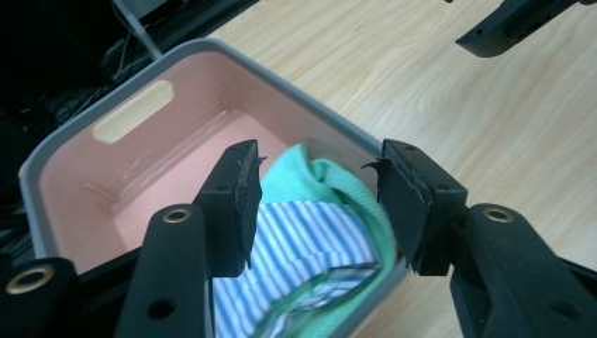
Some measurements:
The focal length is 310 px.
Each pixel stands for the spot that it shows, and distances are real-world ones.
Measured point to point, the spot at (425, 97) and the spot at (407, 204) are 0.240 m apart.
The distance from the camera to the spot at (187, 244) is 0.063 m.
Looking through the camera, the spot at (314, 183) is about 0.238 m away.
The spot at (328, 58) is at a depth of 0.363 m.
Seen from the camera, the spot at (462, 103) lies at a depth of 0.284 m.
